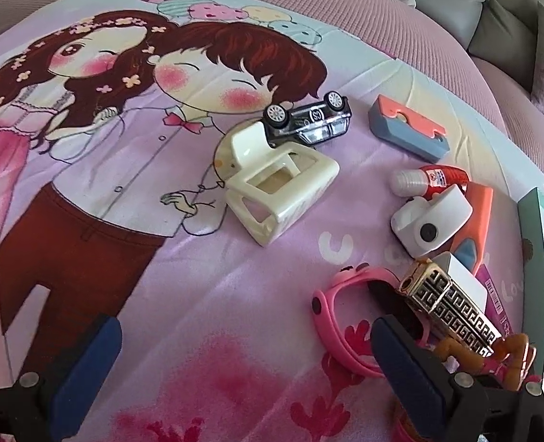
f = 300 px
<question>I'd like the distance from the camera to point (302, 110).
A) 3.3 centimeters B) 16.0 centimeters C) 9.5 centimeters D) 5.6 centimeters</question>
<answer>B</answer>
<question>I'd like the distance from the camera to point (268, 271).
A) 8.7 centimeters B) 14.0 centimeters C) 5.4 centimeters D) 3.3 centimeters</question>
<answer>B</answer>
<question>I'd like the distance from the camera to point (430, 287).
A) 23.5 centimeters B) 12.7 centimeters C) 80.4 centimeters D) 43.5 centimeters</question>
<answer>B</answer>
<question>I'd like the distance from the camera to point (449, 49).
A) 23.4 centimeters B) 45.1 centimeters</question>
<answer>B</answer>
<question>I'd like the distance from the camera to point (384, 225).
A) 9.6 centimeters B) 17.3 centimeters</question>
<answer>B</answer>
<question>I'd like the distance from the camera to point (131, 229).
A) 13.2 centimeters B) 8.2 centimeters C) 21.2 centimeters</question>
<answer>A</answer>
